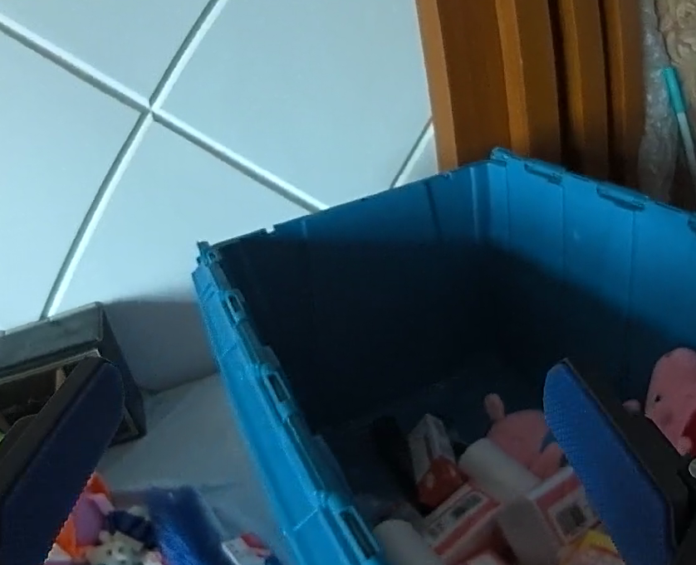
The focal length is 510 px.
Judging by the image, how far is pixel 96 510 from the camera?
524 millimetres

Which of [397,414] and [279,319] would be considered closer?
[279,319]

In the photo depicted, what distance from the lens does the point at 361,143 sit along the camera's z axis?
2.718 ft

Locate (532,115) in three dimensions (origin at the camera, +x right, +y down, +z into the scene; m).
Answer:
(0.309, -0.268, 0.776)

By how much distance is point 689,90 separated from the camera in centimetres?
93.5

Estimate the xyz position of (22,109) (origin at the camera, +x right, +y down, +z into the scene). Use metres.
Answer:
(-0.460, -0.228, 0.584)

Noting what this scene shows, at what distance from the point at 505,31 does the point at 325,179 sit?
386 mm

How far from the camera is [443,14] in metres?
0.68

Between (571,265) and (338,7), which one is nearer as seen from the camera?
(571,265)

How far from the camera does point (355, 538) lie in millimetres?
203

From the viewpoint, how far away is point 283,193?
2.638ft

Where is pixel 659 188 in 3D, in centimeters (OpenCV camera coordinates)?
(71.4, -19.0, 100.0)

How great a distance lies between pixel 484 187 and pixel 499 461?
35.2 cm

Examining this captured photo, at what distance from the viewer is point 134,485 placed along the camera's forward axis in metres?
0.62

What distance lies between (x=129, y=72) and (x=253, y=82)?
0.19m

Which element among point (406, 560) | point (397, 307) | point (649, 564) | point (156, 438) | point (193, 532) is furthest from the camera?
point (156, 438)

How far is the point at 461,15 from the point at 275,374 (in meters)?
0.64

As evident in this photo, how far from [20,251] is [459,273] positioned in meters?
0.64

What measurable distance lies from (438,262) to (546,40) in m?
0.43

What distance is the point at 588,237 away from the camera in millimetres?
515

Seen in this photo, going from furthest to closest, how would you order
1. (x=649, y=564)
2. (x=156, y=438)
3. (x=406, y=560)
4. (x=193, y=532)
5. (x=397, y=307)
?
(x=156, y=438), (x=397, y=307), (x=193, y=532), (x=406, y=560), (x=649, y=564)

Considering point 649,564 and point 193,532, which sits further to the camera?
point 193,532

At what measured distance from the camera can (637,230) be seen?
448 mm
